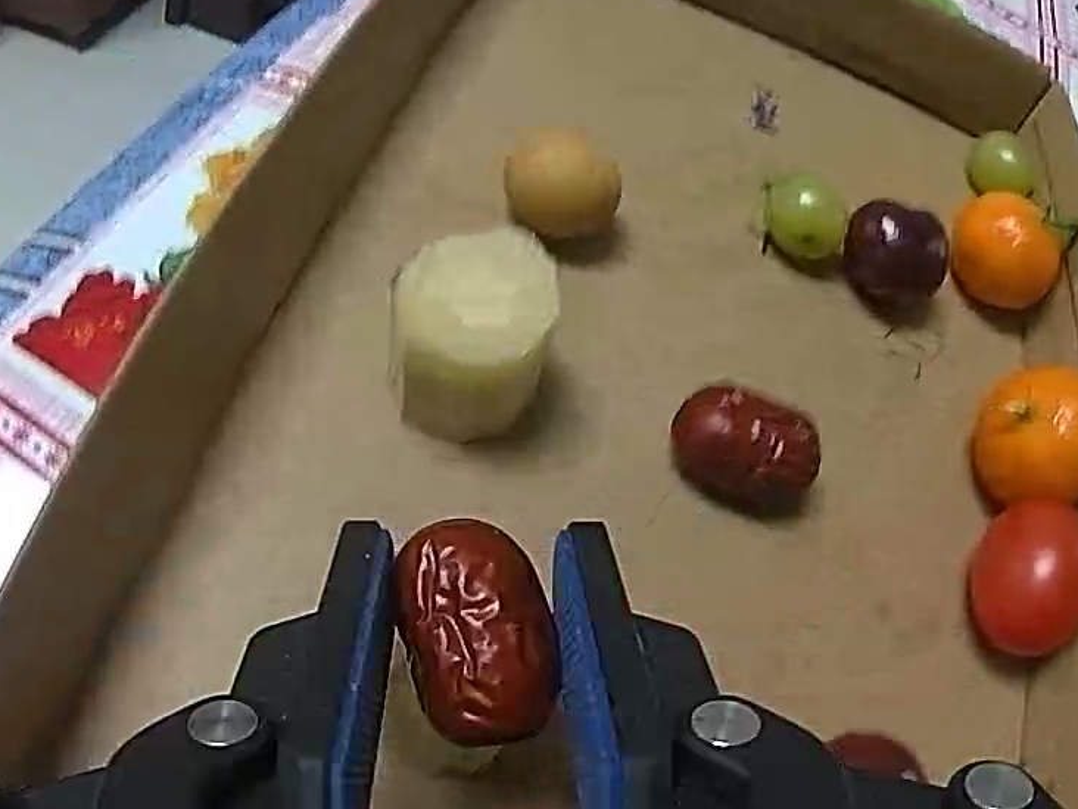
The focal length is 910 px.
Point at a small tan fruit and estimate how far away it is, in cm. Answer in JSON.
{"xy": [564, 183], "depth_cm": 20.3}
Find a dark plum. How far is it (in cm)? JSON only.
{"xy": [896, 249], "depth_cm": 21.2}
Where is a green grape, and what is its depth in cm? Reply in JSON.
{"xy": [804, 220], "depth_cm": 21.7}
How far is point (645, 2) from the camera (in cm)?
28.7
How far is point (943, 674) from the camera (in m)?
0.166
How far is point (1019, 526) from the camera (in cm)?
16.7
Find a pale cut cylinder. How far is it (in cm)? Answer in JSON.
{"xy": [476, 333], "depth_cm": 16.2}
